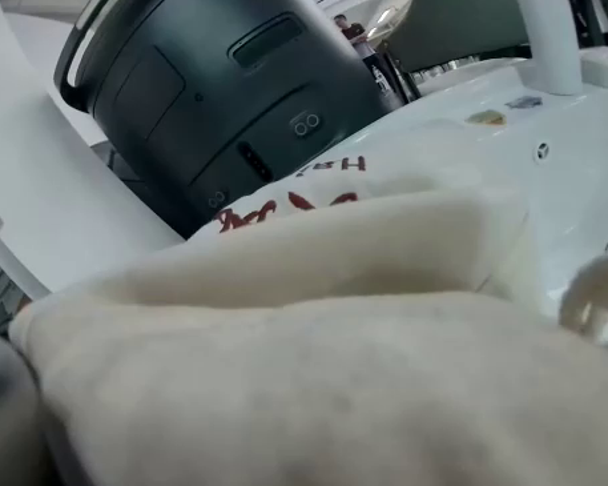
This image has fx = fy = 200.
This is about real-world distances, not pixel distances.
The distance of the spot at pixel (289, 123) from the spot at pixel (491, 96) is about 304 mm.
The distance of the spot at pixel (206, 216) from the spot at pixel (367, 85) is about 428 mm.
The distance of the spot at pixel (185, 212) from the spot at pixel (290, 105) is about 319 mm.
The camera is separated from the spot at pixel (206, 216) by 443 mm.
